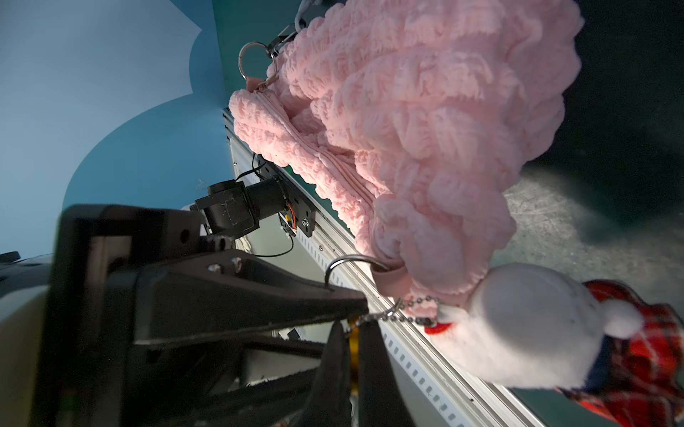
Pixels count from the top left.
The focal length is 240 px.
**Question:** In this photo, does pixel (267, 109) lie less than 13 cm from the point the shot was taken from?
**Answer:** No

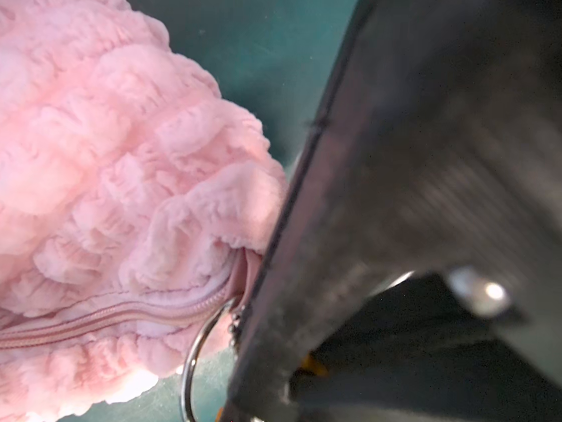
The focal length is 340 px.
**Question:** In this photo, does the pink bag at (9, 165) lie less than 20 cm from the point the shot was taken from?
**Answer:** Yes

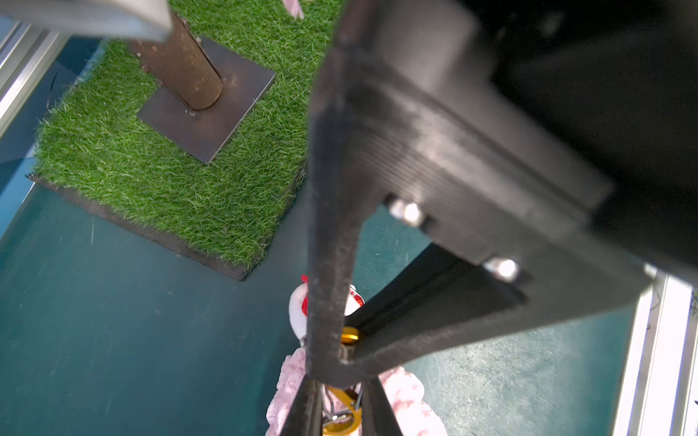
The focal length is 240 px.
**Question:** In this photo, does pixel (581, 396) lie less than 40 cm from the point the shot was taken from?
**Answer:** Yes

